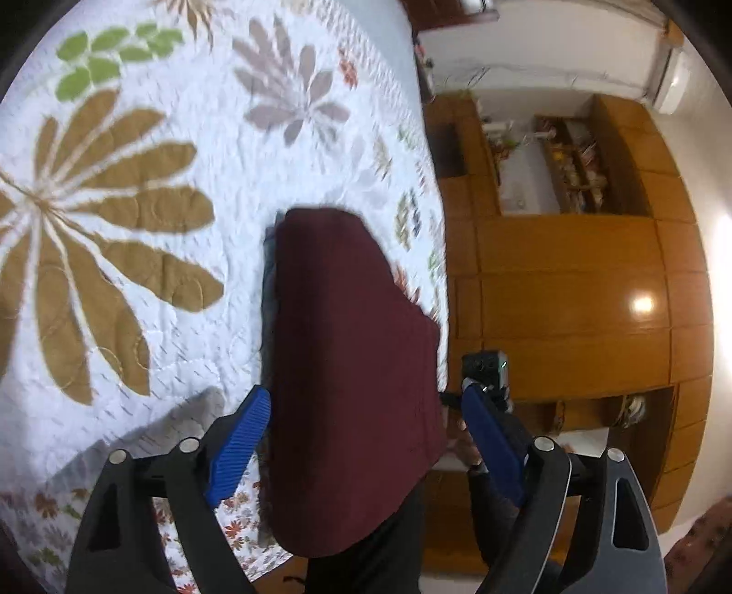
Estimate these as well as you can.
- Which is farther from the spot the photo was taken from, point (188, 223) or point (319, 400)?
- Point (319, 400) is further.
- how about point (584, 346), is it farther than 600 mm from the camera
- Yep
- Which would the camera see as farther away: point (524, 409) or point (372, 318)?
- Point (524, 409) is further.
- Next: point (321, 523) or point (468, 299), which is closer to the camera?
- Looks like point (321, 523).
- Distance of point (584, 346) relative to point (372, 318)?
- Estimated: 1658 mm.
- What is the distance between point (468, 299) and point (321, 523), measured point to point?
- My estimate is 1595 mm.
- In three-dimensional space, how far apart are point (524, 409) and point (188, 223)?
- Around 1894 mm.
